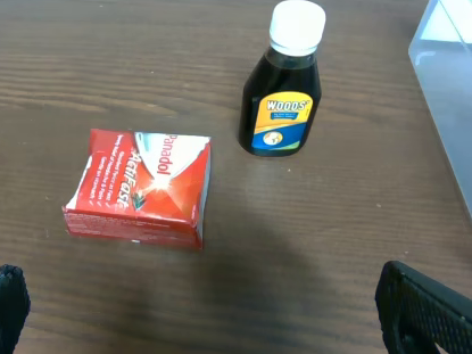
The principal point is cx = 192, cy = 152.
- Report the vector from the camera to the bottle as three numbers in inches, with axes x right, y down, z forward.
= (2.2, -1.5, 9.2)
